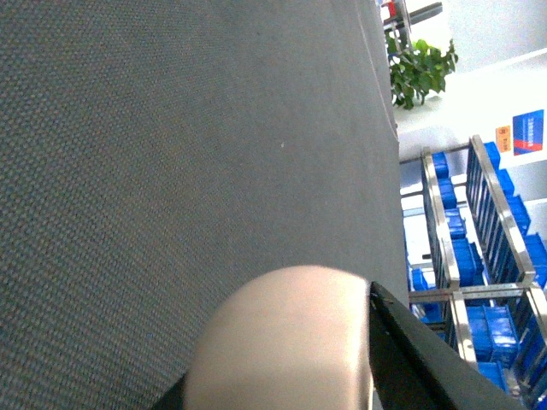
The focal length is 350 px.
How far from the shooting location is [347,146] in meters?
0.506

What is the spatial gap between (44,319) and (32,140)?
53 millimetres

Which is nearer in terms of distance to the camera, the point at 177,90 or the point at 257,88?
the point at 177,90

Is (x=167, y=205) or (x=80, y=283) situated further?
(x=167, y=205)

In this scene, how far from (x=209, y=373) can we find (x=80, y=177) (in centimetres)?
8.1

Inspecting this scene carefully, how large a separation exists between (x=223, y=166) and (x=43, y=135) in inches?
3.82

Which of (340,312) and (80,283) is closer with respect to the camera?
(340,312)

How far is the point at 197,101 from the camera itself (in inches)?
7.13

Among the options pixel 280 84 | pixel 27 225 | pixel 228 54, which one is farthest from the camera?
pixel 280 84

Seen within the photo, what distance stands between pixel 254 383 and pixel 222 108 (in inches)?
6.59

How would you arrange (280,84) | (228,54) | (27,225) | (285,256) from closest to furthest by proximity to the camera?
(27,225) → (228,54) → (285,256) → (280,84)

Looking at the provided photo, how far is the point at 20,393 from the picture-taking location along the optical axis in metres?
0.089

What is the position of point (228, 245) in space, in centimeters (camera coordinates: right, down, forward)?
(-2.9, 1.9, 18.6)

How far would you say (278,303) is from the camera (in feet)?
0.263

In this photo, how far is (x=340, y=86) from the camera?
0.524 metres

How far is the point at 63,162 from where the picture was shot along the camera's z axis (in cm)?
11.0

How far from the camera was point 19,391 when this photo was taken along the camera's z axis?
0.089 metres

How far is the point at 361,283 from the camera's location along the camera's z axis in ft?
0.297

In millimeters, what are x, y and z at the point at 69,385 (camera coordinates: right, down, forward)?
(-62, 51, 100)

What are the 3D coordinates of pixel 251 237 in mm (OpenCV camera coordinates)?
(-18, 16, 211)

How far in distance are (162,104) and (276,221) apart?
11.6 centimetres

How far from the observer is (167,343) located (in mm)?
136

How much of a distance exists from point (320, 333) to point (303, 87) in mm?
327
